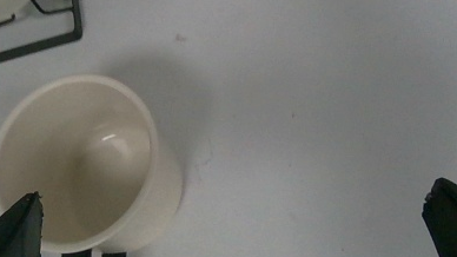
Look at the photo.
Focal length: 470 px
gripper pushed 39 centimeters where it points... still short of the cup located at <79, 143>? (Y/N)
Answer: N
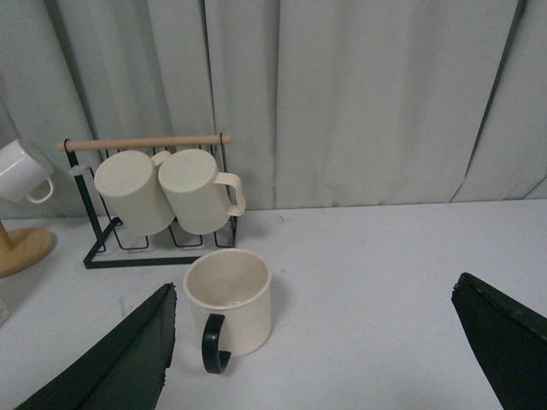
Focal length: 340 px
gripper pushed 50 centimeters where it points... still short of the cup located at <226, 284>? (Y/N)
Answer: N
